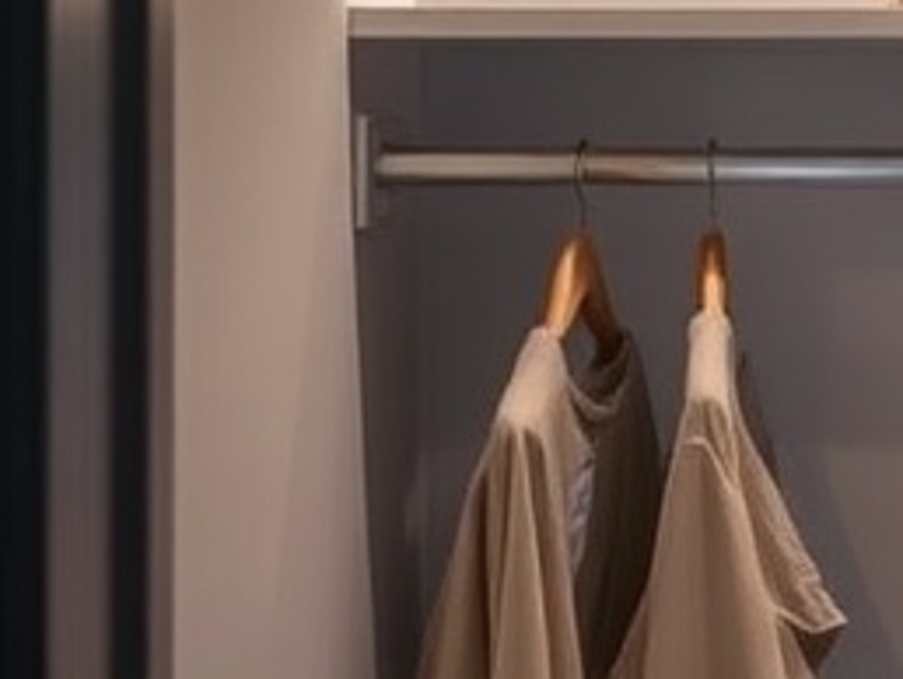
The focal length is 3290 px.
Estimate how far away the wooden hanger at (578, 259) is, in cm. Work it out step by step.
Opposite edges: (572, 150), (607, 353)
Real size ≈ 17.1 cm
Apparent size = √((607 − 572)² + (353 − 150)²) = 206 px
Depth = focal length × real size / apparent size = 3290 × 17.1 / 206 = 273.1 cm
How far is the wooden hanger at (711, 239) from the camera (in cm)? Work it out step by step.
Opposite edges: (712, 140), (712, 312)
Real size ≈ 14.3 cm
Apparent size = 312 − 140 = 172 px
Depth = focal length × real size / apparent size = 3290 × 14.3 / 172 = 273.5 cm
